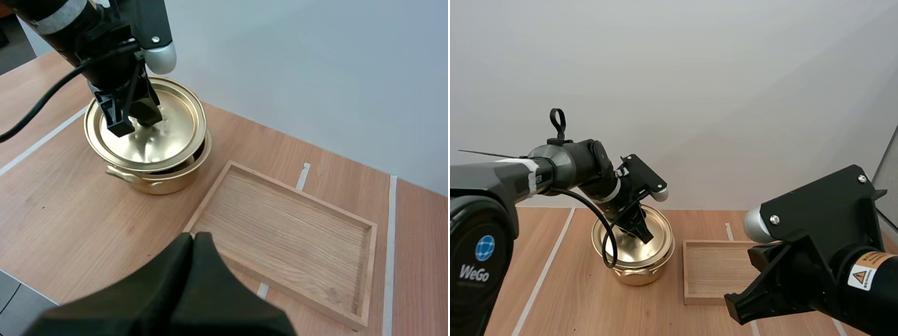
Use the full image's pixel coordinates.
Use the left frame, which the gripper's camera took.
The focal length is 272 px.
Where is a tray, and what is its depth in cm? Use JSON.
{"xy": [286, 223], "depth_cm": 42.0}
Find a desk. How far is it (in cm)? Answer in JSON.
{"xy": [63, 211], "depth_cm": 39.8}
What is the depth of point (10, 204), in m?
0.394
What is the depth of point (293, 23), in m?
0.412
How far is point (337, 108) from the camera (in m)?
0.478
